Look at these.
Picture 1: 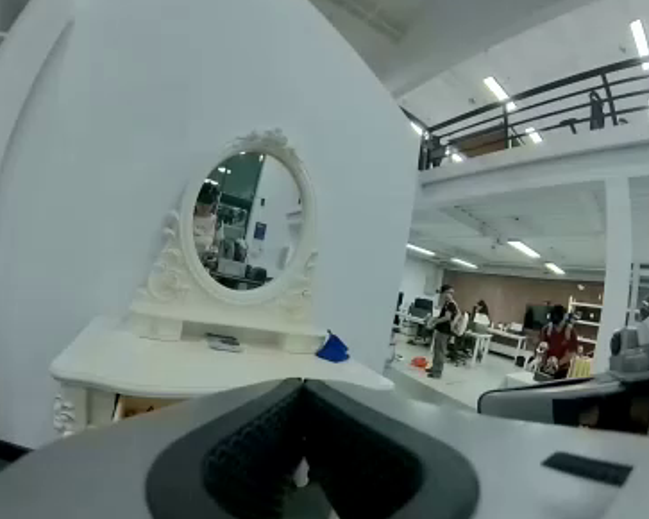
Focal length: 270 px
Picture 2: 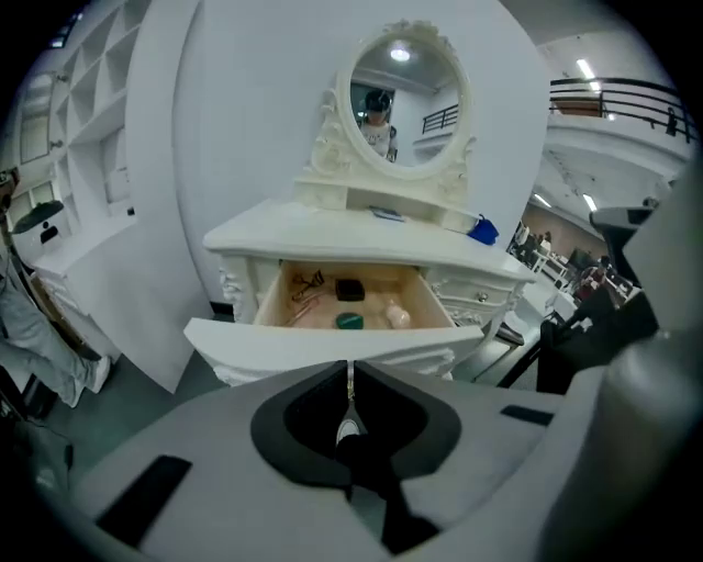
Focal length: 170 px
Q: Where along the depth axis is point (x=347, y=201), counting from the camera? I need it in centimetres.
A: 57.2 cm.
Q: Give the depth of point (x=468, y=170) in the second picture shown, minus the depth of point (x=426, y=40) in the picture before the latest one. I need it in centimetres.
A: -359.4 cm.
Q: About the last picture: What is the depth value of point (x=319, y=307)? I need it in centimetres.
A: 35.1 cm.
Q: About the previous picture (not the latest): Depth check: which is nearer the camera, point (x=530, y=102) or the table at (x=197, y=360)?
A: The table at (x=197, y=360).
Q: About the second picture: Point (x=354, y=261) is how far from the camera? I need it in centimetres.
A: 31.1 cm.
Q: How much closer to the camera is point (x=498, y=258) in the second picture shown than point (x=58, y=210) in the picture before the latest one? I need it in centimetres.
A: 23.5 cm.
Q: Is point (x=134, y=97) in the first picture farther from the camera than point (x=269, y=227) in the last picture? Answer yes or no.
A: Yes.
